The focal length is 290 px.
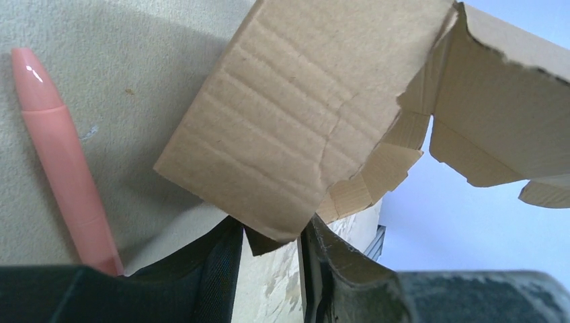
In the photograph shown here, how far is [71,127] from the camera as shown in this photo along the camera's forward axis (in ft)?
0.294

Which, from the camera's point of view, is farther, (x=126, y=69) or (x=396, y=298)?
(x=126, y=69)

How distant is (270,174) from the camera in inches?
3.65

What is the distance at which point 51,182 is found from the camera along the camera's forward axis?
0.091m

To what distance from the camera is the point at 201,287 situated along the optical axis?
7.8 centimetres

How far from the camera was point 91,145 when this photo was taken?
10.4 cm

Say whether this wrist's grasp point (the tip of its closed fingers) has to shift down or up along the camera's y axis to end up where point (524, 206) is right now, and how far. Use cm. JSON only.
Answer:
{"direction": "down", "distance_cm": 6.1}

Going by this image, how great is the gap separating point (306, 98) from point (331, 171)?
0.081 ft

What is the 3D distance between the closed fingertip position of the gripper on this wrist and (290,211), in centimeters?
5.2

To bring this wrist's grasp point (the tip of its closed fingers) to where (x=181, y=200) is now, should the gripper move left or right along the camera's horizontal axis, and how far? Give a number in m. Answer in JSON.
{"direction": "left", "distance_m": 0.047}

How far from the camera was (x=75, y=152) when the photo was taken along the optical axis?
92 mm

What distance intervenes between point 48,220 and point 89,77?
5.0 centimetres

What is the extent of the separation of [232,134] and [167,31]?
67mm

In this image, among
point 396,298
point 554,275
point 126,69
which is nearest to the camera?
point 396,298

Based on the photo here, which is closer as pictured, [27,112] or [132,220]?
[27,112]

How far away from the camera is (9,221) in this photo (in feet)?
0.288

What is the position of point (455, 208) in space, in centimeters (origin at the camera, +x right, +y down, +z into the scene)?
(35.7, 9.9, 61.8)

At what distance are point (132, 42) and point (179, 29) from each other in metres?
0.024

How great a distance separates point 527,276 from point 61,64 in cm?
12.5

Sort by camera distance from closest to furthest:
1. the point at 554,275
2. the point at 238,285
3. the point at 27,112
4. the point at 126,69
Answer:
the point at 27,112, the point at 126,69, the point at 238,285, the point at 554,275

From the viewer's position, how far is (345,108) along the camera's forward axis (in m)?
0.088

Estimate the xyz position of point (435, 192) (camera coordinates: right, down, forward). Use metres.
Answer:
(0.322, 0.064, 0.633)

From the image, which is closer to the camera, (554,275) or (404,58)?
(404,58)

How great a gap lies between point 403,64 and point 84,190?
4.35 inches

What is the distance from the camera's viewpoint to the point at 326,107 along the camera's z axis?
8.8 centimetres

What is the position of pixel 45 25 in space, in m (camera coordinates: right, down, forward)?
(-0.074, -0.042, 0.087)

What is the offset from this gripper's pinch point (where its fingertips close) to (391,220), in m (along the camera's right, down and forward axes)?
(0.253, 0.113, 0.544)
